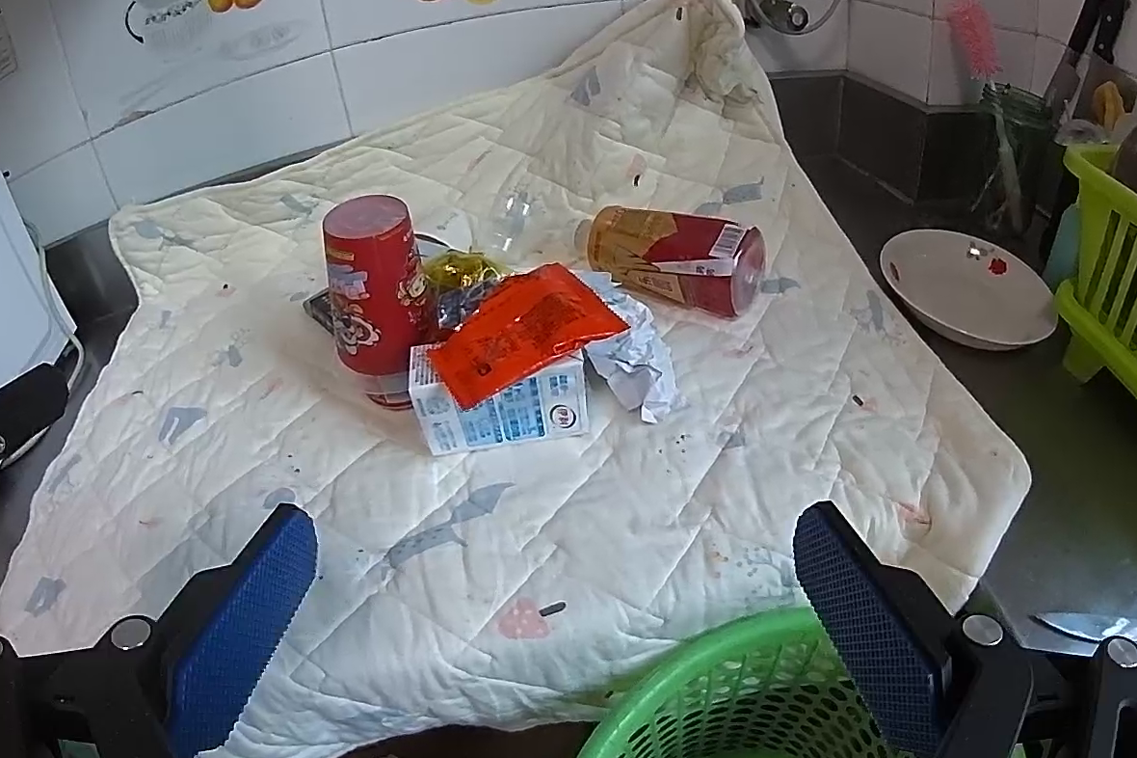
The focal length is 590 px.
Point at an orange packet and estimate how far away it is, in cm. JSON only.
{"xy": [529, 333], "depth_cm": 35.6}
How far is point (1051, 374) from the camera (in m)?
0.369
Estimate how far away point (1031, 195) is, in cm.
50.4
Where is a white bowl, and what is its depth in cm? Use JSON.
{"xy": [972, 289], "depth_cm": 46.0}
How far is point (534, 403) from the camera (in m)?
0.366
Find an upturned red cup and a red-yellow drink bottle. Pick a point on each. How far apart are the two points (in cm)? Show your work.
Upturned red cup: pixel (375, 294), depth ≈ 35.9 cm
Red-yellow drink bottle: pixel (678, 260), depth ≈ 44.5 cm
Offset across the image ≈ 21.0 cm
Depth offset = 44.5 - 35.9 = 8.6 cm
Total distance = sqrt(offset across the image^2 + depth offset^2) = sqrt(21.0^2 + 8.6^2) = 22.7 cm
